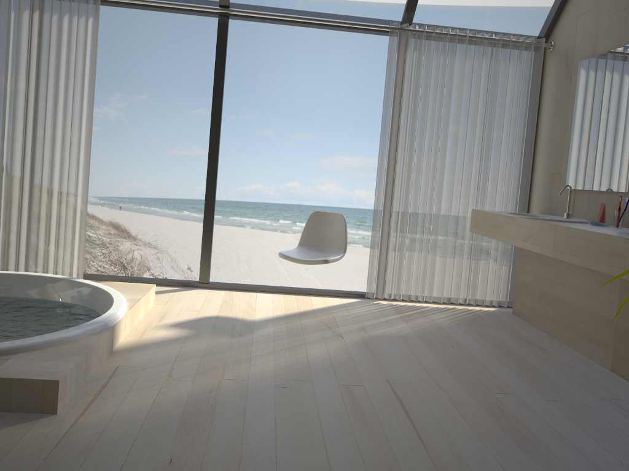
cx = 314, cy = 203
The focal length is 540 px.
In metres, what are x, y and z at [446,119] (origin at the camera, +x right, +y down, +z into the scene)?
(1.00, -0.63, 4.10)

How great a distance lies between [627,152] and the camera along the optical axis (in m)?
3.13

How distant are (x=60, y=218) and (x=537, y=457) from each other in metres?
3.37

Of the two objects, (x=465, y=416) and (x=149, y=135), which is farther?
(x=149, y=135)

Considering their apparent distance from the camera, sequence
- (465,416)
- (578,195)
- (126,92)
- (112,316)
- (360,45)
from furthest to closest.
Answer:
(360,45) > (126,92) > (578,195) > (112,316) > (465,416)

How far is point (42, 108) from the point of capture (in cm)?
388

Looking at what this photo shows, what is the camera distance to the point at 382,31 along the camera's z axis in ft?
13.5

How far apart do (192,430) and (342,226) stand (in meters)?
2.11

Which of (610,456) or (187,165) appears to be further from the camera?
(187,165)

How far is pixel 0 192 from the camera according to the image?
3882 mm

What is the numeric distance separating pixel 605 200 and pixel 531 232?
1.96ft

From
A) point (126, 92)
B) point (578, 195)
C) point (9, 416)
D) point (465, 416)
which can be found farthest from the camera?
point (126, 92)

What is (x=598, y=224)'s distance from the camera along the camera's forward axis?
3055 millimetres

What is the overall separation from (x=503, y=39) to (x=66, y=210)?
3.44 metres

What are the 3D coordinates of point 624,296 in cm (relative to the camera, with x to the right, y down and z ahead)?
(165, 50, 289)

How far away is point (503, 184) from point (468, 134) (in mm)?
468

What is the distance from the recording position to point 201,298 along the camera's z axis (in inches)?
150

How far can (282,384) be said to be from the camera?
2.38 m

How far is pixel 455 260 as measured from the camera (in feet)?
13.8

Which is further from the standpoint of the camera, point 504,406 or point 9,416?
point 504,406

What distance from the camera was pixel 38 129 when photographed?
387 centimetres

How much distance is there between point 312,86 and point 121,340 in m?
12.2

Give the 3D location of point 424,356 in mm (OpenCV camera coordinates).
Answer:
(598, 831, 2948)
